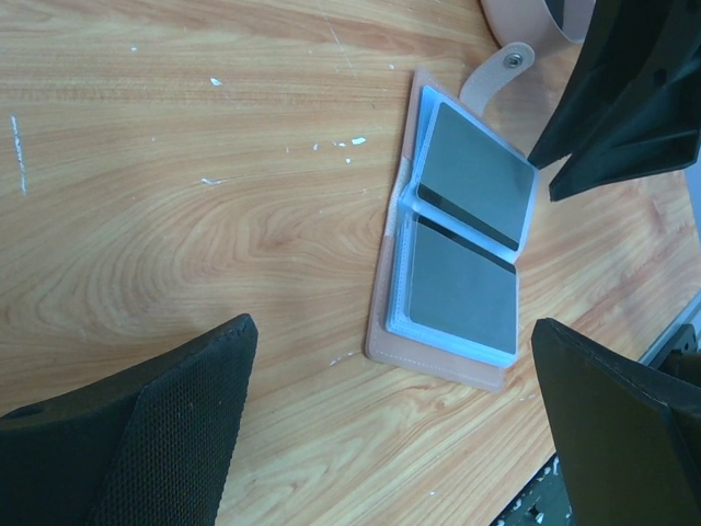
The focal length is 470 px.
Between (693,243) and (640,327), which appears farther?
(693,243)

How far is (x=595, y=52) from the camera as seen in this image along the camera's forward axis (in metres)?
0.246

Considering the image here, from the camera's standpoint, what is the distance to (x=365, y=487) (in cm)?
20.0

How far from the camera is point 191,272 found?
0.555ft

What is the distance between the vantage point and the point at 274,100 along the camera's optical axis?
201mm

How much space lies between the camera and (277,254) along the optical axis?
19.2cm

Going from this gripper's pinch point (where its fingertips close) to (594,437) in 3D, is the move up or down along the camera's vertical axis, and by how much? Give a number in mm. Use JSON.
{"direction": "down", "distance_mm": 19}

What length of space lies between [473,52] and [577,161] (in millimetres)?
107

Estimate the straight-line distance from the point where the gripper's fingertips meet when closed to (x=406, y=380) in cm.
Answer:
8.5

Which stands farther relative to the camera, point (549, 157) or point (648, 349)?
point (648, 349)

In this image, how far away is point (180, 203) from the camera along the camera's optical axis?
0.171 m

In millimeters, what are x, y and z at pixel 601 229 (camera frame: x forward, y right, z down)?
(396, 221, -30)

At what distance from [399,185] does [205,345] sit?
0.473 ft

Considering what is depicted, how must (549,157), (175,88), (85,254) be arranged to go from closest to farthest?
(85,254), (175,88), (549,157)

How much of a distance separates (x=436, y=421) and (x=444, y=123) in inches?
6.16

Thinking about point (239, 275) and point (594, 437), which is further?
point (239, 275)

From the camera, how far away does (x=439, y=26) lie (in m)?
0.285

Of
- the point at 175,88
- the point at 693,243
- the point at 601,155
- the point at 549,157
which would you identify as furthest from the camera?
the point at 693,243

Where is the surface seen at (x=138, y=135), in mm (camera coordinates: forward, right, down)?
(165, -70, -43)

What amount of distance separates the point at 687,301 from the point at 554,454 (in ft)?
1.196

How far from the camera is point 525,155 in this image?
33.0cm

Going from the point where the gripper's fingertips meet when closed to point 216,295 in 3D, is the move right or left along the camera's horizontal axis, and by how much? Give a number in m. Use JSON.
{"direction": "left", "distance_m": 0.061}

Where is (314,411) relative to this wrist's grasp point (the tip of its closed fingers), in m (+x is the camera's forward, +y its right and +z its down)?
(0.042, -0.028, 0.039)

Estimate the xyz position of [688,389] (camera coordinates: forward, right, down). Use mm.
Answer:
(85, 65, 25)

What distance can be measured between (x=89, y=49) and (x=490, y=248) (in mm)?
203

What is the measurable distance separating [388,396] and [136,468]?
143mm

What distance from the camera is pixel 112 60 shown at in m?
0.164
